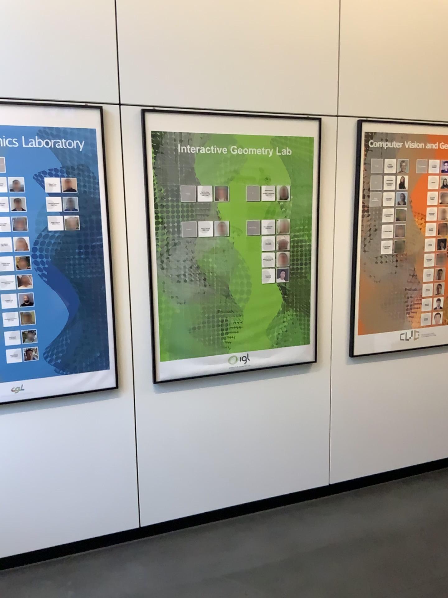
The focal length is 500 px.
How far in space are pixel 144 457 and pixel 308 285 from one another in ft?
4.05

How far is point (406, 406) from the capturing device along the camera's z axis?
3.06 metres

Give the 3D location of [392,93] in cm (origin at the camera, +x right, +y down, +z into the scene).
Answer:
(92, -108, 269)

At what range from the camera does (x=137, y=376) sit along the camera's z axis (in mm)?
2441

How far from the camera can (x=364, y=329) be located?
112 inches

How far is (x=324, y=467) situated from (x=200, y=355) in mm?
1075

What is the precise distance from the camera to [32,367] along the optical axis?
2244mm

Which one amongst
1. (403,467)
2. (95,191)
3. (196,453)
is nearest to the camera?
(95,191)

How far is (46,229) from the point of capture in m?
2.17

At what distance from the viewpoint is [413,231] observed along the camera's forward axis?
2.84 metres

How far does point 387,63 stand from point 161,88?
126cm

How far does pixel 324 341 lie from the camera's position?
9.13ft

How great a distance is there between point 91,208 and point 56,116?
1.33 ft

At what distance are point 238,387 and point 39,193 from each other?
1.37 m

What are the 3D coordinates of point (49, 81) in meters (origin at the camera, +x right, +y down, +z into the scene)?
(-0.74, -0.89, 2.11)

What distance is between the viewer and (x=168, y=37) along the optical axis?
2256 mm

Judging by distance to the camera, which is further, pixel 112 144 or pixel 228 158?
pixel 228 158

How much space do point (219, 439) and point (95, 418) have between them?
67cm

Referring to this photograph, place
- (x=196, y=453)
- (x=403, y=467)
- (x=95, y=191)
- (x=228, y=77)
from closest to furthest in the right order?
(x=95, y=191)
(x=228, y=77)
(x=196, y=453)
(x=403, y=467)

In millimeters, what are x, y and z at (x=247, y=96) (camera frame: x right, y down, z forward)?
(118, -955, 2418)

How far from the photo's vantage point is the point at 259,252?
100 inches

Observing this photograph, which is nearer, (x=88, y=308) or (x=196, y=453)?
(x=88, y=308)
